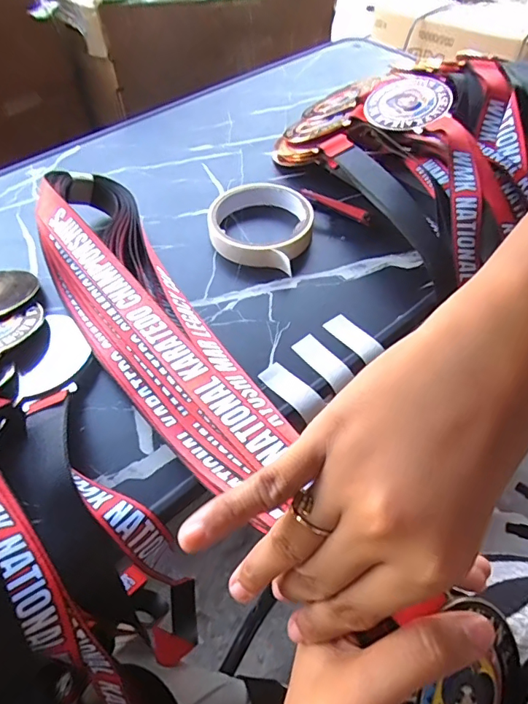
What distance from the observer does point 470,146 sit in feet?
1.278

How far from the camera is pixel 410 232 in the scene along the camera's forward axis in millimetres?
369

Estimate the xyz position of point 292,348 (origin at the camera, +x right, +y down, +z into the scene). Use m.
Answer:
(0.020, -0.002, 0.337)

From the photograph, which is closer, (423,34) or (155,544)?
(155,544)

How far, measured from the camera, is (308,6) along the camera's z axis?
763 mm

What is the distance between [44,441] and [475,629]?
23.2cm

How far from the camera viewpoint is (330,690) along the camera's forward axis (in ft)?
0.582

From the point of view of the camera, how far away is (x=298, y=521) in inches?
6.96

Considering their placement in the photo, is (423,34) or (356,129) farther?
(423,34)

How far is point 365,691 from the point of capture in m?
0.168

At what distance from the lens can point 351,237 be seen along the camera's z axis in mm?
424

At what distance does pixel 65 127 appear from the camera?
26.70 inches

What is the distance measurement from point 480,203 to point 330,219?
12.4cm

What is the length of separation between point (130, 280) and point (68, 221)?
0.264 ft

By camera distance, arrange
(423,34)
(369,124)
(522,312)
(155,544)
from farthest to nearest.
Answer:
(423,34)
(369,124)
(155,544)
(522,312)

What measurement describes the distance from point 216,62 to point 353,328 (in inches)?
21.91

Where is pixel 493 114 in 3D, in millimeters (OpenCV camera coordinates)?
(202, -209, 419)

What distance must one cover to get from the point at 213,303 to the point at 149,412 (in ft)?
0.364

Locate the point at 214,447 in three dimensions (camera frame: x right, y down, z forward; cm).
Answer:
(-2.8, 5.3, 26.4)

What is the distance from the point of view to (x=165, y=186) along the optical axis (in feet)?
1.542

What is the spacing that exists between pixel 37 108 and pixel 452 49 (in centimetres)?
109.5

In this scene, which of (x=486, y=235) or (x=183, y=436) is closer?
(x=183, y=436)

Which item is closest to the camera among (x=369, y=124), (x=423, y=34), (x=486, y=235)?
(x=486, y=235)
